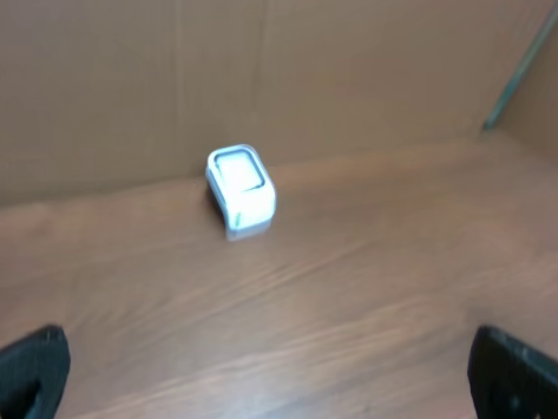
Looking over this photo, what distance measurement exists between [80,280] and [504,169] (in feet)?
3.014

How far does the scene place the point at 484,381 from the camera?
8.9 cm

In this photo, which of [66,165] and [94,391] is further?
[66,165]

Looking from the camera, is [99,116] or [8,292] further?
[99,116]

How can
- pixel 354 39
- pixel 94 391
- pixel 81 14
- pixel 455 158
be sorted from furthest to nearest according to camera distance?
pixel 455 158 → pixel 354 39 → pixel 81 14 → pixel 94 391

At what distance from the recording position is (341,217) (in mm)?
716

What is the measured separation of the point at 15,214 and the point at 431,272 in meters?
0.694

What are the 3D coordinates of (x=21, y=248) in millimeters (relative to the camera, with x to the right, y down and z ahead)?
(-392, 59, 561)

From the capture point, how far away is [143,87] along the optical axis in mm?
589

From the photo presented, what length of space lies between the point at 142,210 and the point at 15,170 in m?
0.207

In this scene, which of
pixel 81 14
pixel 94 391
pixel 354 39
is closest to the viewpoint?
pixel 94 391

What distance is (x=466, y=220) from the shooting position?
2.501 feet

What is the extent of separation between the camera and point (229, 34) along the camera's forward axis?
589mm

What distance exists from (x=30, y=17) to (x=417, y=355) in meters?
0.677

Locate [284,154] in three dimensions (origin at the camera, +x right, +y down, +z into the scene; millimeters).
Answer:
(11, -116, 807)

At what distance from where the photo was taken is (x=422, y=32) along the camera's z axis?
738 mm

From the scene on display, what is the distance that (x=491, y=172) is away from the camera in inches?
35.47

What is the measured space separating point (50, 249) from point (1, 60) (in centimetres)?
27.1

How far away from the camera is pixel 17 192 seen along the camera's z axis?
2.033ft

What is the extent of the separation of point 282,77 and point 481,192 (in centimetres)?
49.6

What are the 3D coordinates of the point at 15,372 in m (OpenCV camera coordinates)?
(-0.051, 0.032, 0.072)

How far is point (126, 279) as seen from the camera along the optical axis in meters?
0.552

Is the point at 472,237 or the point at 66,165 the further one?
the point at 472,237
